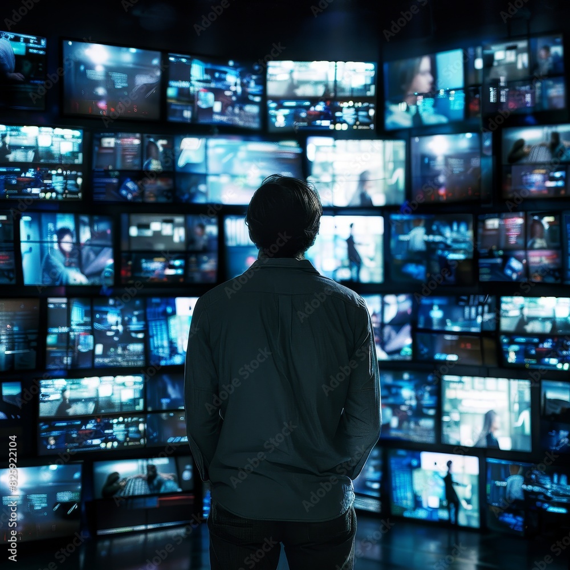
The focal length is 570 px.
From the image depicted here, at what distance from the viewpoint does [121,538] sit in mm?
3049

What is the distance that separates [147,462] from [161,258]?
113cm

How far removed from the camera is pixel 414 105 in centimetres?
323

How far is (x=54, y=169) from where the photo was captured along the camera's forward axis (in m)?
2.97

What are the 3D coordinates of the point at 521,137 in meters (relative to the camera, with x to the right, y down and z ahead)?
(1.26, -0.79, 3.04)

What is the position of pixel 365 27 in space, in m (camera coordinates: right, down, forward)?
(0.44, -1.42, 3.14)

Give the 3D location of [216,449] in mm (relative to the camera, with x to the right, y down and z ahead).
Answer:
(-162, 390, 1352)

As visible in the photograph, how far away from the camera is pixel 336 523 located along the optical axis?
1.31m

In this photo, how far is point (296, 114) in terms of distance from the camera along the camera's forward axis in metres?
3.27

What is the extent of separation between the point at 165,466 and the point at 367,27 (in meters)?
2.67

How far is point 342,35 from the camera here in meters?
3.21

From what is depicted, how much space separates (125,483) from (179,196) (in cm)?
160

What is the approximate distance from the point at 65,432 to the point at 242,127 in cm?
193

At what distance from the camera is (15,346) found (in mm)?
2928

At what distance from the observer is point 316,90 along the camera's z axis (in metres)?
3.25

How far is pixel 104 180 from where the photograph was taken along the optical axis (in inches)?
120

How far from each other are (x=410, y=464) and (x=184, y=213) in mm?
1904

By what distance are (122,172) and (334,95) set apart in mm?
1266
